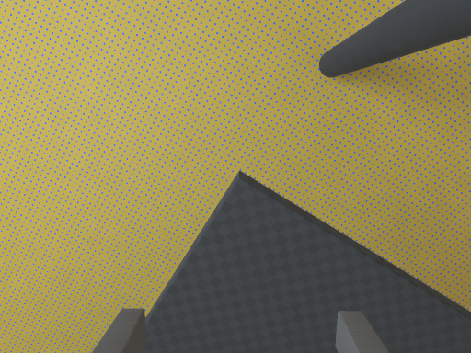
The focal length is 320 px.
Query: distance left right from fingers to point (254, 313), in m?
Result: 0.014 m to the right
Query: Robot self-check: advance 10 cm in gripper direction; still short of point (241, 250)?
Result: yes
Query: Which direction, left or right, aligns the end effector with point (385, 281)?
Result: right
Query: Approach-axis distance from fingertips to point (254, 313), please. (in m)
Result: approximately 0.206 m
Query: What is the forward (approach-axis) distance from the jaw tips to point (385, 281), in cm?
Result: approximately 20.4 cm
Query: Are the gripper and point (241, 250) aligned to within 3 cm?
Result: no
